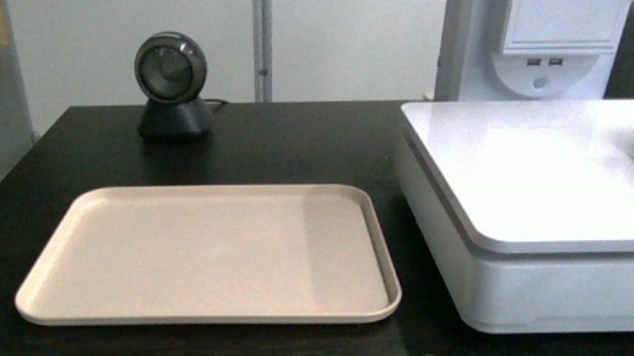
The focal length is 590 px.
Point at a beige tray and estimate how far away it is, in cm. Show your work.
Pixel: (152, 255)
Edge pixels: (39, 256), (386, 252)
Span in the image = sqrt((386 - 39)^2 + (256 - 252)^2) = 347 px
Physical span: about 29.9 cm
Distance from the camera = focal length * physical span / span in the image = 590 * 29.9 / 347 = 50.8 cm
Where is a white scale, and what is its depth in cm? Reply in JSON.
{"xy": [547, 264], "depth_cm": 37.6}
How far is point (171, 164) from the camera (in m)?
0.70
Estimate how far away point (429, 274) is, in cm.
48.5
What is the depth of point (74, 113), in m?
0.85
